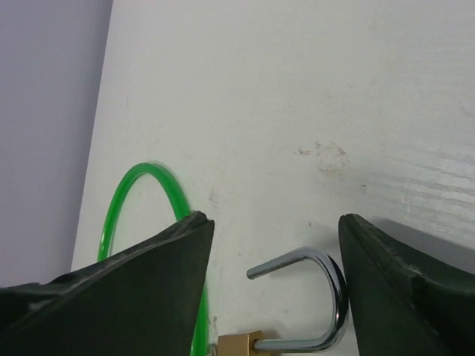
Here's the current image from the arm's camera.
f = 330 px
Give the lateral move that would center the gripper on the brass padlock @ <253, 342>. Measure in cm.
left by 1.3 centimetres

